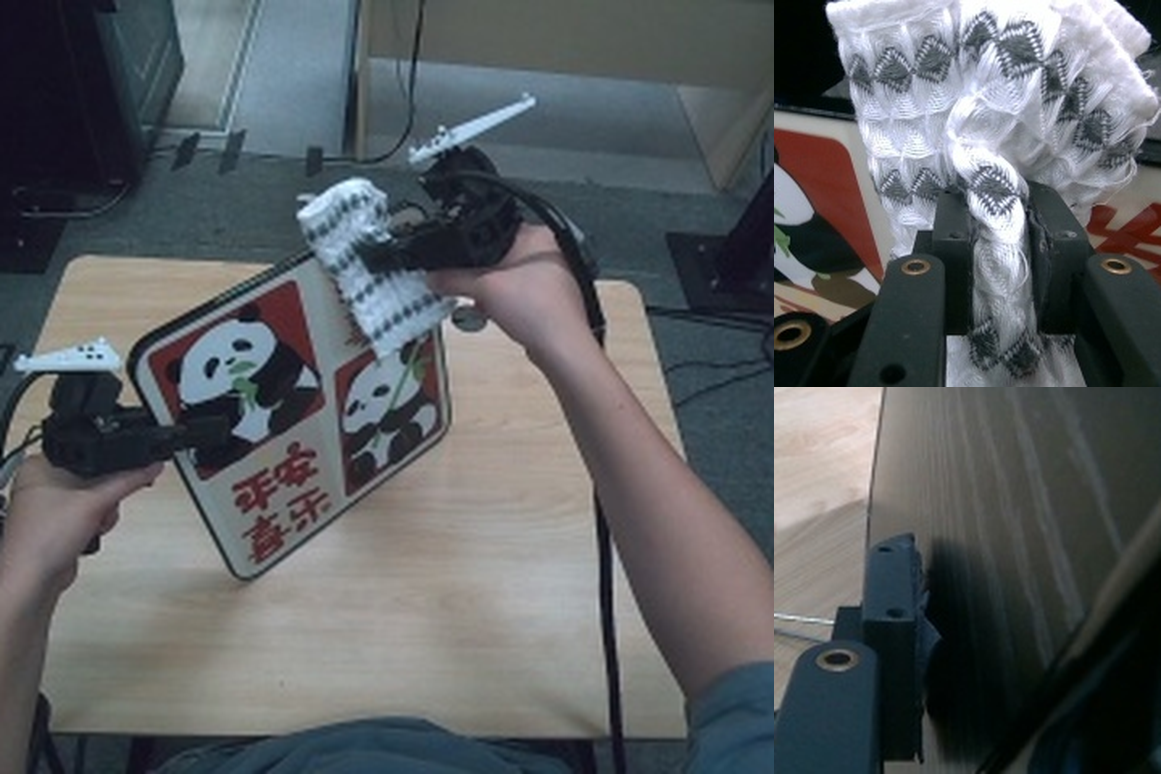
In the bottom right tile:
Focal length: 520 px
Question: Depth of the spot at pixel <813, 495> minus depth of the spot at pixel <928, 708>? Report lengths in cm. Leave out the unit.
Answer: 27.4

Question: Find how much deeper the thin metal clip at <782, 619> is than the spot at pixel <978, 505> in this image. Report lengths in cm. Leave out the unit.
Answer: 21.5

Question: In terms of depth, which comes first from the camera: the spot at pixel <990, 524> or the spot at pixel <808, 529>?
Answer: spot at pixel <990, 524>

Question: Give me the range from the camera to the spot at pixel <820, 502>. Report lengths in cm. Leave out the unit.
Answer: 37.3

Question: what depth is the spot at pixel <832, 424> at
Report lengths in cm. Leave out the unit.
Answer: 44.0

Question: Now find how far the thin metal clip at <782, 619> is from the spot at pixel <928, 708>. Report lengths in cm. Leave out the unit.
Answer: 22.3

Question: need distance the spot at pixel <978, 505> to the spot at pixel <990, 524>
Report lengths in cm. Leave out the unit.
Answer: 0.7

